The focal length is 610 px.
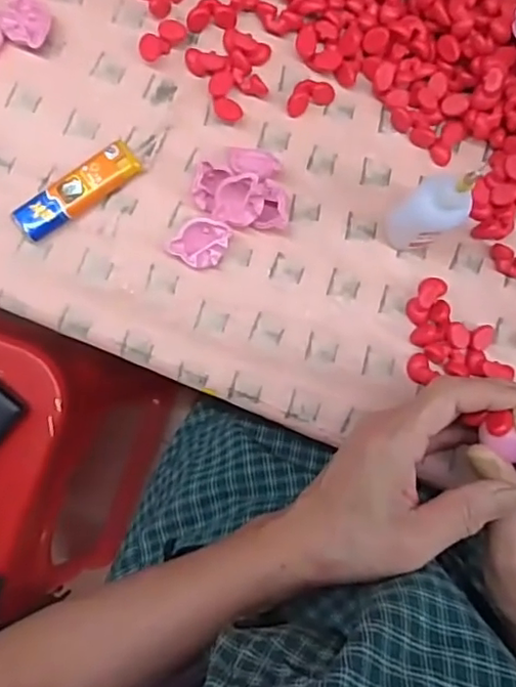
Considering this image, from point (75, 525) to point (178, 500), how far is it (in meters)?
0.521

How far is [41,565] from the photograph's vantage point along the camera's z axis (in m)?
0.701

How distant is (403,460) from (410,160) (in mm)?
191

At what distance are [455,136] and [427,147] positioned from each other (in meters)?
0.018

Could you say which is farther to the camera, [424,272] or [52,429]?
[52,429]

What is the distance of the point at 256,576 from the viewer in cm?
32.6

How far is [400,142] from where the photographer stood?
37.9cm

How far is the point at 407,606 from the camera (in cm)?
28.5

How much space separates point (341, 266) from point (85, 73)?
202 mm

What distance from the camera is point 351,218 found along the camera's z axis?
1.230ft

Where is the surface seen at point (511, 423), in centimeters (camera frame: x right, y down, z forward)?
(13.2, 4.0, 31.2)

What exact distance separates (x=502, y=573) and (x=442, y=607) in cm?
5.2

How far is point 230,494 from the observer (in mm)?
466

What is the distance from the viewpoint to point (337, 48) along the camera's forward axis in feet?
1.231

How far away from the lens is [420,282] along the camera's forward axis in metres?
0.374

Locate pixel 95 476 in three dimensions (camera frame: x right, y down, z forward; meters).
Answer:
(-0.240, 0.195, 0.937)

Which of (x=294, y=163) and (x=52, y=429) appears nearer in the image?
(x=294, y=163)

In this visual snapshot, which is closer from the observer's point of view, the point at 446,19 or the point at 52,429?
the point at 446,19

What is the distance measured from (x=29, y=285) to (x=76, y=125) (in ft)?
0.338

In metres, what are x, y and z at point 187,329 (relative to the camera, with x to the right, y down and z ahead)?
(-0.042, -0.010, 0.372)

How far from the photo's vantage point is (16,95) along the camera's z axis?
1.229 ft
